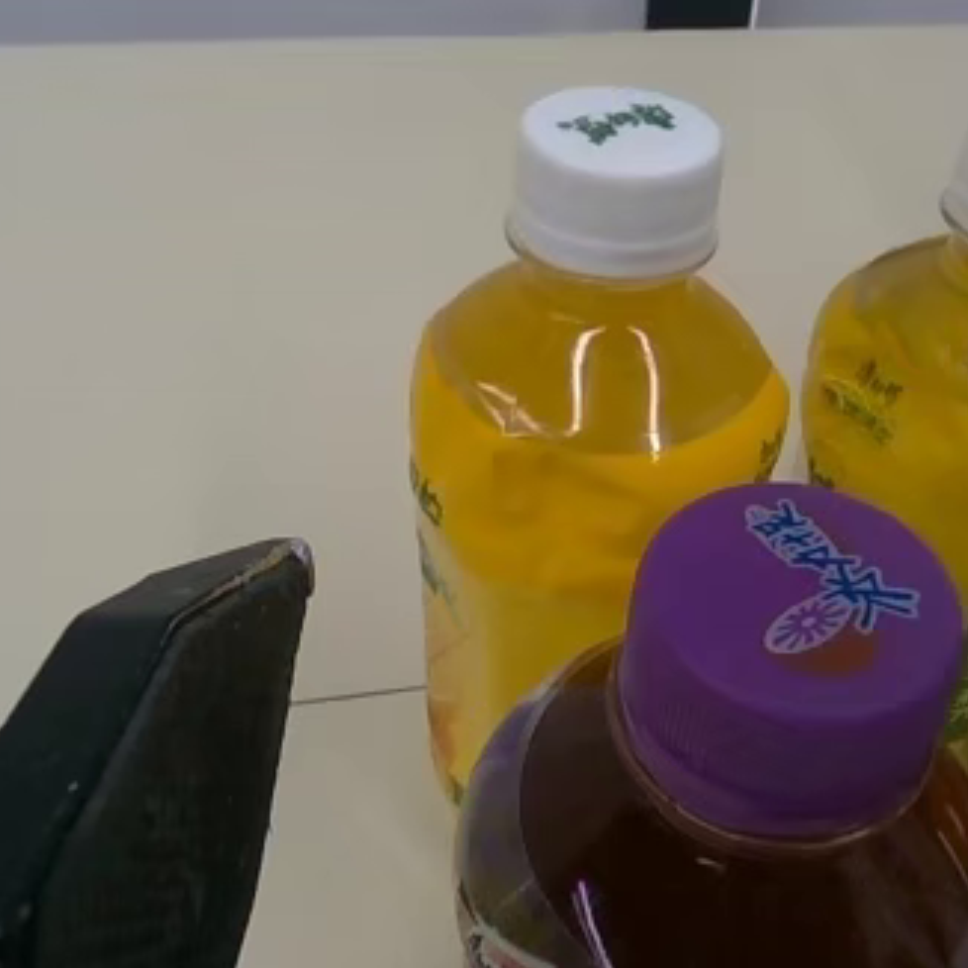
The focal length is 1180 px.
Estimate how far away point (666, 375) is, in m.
0.171
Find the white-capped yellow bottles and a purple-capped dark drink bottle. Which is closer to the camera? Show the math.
White-capped yellow bottles: at (598, 408), depth ≈ 17.0 cm
Purple-capped dark drink bottle: at (776, 853), depth ≈ 10.3 cm
Compare the depths: 10.3 < 17.0
Closer: purple-capped dark drink bottle
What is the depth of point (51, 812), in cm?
6.1
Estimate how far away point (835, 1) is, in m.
0.766
